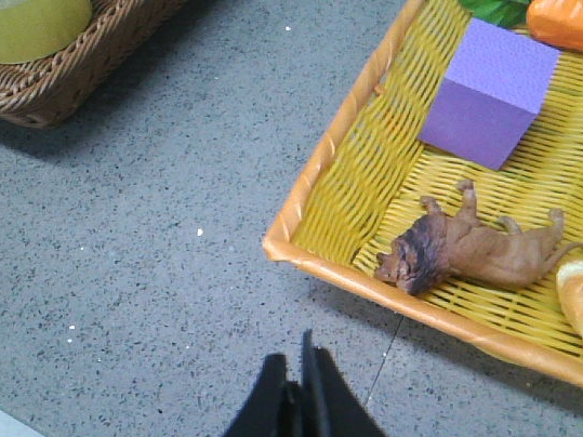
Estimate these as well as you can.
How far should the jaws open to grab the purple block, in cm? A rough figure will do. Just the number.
6

